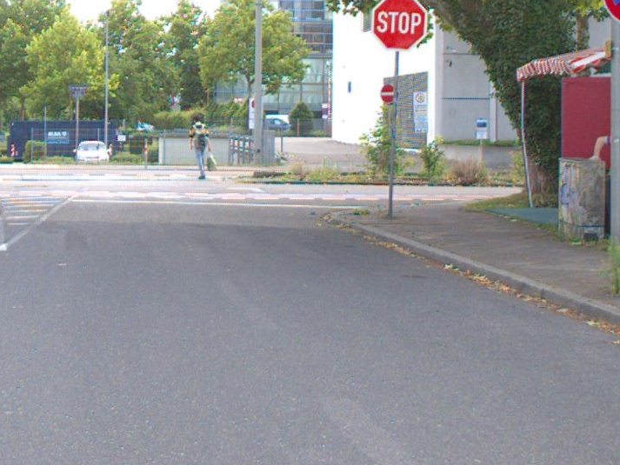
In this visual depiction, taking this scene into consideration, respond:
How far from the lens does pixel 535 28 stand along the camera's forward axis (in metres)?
24.3

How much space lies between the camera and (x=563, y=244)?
1785cm

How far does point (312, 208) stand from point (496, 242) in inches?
343

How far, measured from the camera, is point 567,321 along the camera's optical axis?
12036 millimetres

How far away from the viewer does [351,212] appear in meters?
25.0

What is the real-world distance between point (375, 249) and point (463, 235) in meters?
1.55

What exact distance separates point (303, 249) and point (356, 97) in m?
61.1

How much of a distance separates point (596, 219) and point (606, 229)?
6.8 inches

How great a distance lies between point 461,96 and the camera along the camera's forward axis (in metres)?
62.3

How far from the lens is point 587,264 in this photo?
15.6 meters

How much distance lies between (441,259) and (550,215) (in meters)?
4.72

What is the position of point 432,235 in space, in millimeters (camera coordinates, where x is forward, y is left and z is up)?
(19550, -1649, -29)

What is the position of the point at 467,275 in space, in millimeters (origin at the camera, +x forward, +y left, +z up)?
(15638, -1679, -441)

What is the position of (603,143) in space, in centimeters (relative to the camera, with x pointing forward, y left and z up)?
(1857, -372, 110)

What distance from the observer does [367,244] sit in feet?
63.1

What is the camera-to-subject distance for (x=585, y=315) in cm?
1255

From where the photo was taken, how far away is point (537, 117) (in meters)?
24.6
